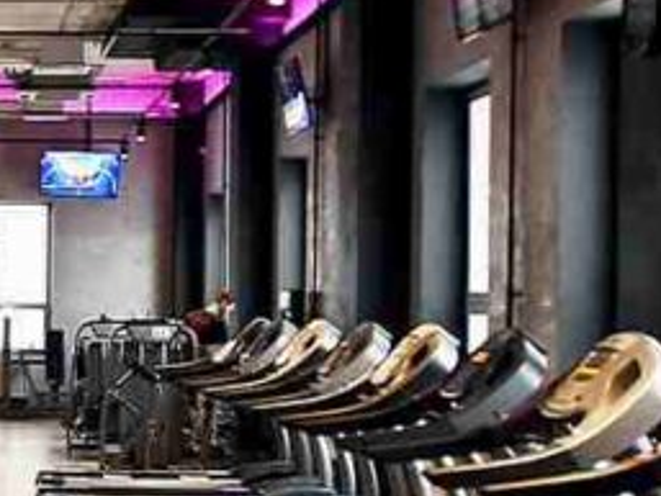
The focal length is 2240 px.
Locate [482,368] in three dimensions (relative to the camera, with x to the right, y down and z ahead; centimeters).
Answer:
(38, 31, 579)

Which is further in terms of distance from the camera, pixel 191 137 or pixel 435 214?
pixel 191 137

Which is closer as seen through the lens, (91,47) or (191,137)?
(91,47)

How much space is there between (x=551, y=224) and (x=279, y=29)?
23.0 ft

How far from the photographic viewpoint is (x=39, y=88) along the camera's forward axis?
61.1 ft

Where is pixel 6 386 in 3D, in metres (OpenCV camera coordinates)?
(-3.04, 1.31, 21.08)

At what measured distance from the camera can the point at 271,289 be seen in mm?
15791

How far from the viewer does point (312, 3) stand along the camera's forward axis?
14128mm

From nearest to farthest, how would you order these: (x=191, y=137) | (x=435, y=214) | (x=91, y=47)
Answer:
(x=435, y=214)
(x=91, y=47)
(x=191, y=137)

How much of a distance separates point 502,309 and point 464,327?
198 cm

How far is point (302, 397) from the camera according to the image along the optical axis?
24.9 ft

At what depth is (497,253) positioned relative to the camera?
9.57 metres

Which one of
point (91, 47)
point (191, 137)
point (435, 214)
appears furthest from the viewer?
point (191, 137)

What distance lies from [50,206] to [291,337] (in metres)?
13.1

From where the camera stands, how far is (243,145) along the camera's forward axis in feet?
53.4

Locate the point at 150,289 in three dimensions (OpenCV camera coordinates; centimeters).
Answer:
(-176, 40, 2212)

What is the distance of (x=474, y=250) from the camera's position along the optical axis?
37.2ft

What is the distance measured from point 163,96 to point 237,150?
4426 millimetres

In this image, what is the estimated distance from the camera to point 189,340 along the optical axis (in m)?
14.1

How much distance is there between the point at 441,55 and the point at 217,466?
338cm

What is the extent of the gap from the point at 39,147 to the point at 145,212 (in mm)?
1216

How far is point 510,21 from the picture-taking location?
928cm
